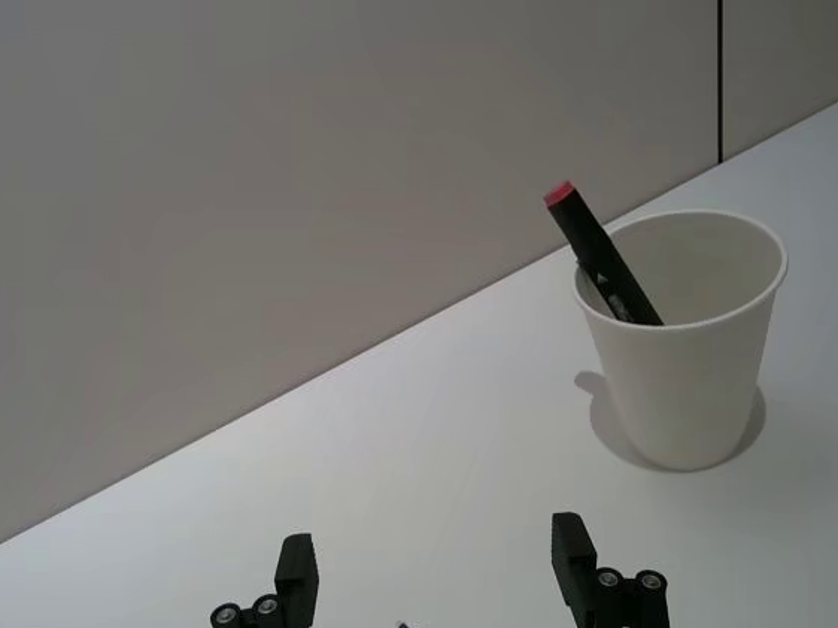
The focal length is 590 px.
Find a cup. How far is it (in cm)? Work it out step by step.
Pixel: (710, 269)
Edge pixels: (636, 447), (697, 210)
Span in pixels = √((697 - 636)² + (447 - 210)²) = 245 px
Physical span ≈ 12.2 cm
Depth = focal length × physical span / span in pixels = 590 × 12.2 / 245 = 29.4 cm
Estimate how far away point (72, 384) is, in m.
0.392
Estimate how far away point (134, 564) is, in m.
0.370
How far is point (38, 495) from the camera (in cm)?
42.1
